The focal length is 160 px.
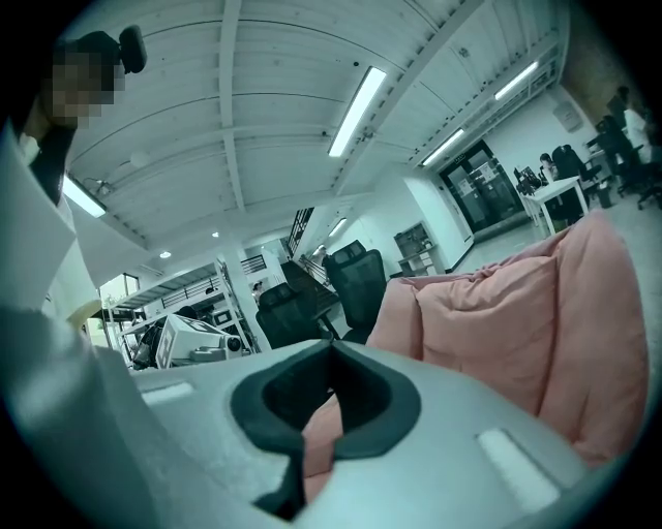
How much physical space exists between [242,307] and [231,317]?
1.090 ft

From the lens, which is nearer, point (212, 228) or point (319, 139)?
point (319, 139)

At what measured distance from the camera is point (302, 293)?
1.47 m

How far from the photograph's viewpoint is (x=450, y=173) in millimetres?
3921

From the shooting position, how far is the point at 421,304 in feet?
1.44

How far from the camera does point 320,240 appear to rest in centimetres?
485.1

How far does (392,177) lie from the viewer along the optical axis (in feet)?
11.01

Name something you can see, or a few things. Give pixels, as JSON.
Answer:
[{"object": "pink backrest", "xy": [497, 310]}]

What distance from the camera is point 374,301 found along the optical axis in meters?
1.29

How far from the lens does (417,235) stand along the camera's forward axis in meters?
3.31

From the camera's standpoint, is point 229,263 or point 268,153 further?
point 229,263

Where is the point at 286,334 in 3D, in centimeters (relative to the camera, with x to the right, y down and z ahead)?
(-40.4, 59.8, 128.1)

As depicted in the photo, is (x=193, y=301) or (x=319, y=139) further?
(x=319, y=139)

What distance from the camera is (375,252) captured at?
131.4 cm

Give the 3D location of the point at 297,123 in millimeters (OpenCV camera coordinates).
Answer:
(-435, -1808, 1535)

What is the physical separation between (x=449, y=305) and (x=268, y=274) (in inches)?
186.02

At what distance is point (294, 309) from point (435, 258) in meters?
3.17

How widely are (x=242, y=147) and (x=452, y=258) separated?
4.46 meters
